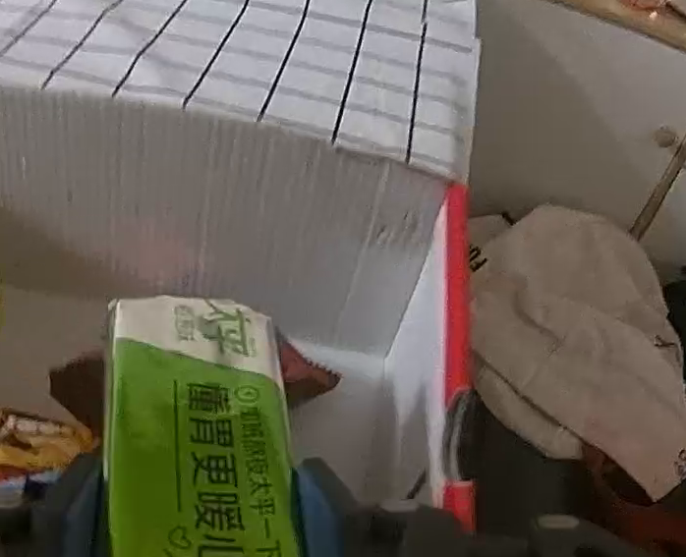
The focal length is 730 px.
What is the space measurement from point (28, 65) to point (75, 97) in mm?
236

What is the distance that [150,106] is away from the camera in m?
0.253

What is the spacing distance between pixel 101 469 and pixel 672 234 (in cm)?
84.7

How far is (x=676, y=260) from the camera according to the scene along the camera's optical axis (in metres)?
0.856

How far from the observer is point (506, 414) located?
2.254ft

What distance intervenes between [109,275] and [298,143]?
0.109m

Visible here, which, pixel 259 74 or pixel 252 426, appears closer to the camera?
pixel 252 426

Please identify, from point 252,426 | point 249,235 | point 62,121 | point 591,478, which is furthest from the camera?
point 591,478

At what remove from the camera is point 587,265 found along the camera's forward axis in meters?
0.777

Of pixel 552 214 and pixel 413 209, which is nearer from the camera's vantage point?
pixel 413 209

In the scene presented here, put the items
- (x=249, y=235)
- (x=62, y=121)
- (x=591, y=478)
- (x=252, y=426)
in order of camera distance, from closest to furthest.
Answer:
1. (x=252, y=426)
2. (x=62, y=121)
3. (x=249, y=235)
4. (x=591, y=478)

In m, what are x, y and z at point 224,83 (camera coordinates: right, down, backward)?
(-0.075, -0.128, -0.466)

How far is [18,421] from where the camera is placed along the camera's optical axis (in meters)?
0.235

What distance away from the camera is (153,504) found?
0.118 m

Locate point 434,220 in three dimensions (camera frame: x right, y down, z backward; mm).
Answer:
(35, -22, -274)

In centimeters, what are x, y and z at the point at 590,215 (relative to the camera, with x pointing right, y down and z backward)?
(28.9, -7.3, -81.6)

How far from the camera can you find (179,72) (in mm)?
466

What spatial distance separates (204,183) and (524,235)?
553mm

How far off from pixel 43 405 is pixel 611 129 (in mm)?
672

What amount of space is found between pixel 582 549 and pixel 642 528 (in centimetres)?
64.0

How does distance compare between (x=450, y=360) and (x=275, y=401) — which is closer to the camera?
(x=275, y=401)

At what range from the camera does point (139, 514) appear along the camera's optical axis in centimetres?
11.5

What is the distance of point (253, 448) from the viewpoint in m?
0.134
